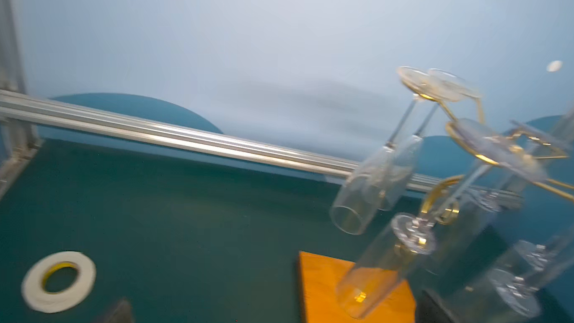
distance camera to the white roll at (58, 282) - 13.7 inches
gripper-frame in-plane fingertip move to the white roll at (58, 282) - left: 10.4 inches / down: 8.4 inches
